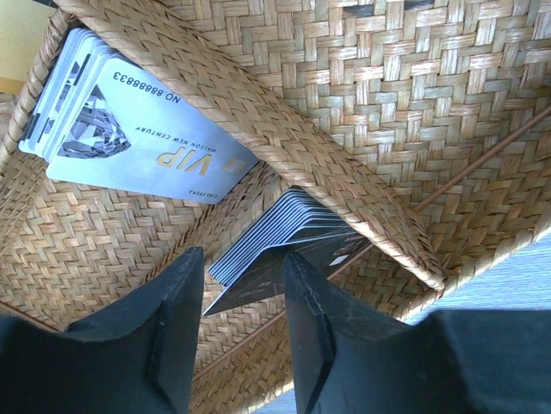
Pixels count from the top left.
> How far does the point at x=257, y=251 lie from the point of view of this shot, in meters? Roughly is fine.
approx. 0.15 meters
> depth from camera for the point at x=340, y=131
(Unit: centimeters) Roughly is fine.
approx. 18 centimeters
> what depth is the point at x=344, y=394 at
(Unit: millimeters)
approx. 61 millimeters
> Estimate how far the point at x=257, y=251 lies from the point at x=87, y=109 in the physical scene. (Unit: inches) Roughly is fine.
approx. 3 inches
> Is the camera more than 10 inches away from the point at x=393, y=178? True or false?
false
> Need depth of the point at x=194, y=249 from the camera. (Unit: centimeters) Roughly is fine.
approx. 14 centimeters
